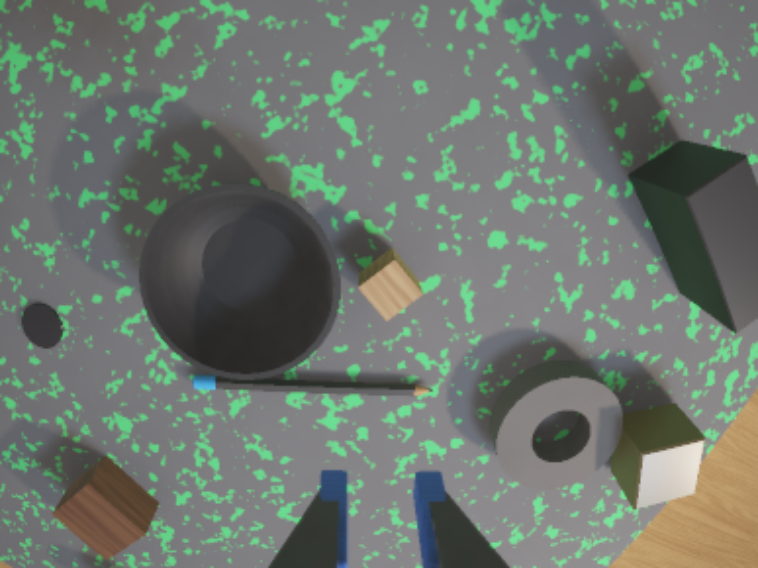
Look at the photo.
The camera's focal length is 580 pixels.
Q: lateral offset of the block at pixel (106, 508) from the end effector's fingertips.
Left 142mm
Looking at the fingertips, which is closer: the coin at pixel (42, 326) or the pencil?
The pencil
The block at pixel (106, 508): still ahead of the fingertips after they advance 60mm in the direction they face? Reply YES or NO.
YES
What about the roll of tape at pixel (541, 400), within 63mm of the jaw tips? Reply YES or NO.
NO
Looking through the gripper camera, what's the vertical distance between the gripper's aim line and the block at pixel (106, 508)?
Down 110mm
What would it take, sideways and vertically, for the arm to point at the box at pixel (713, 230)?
Right 137mm / up 50mm
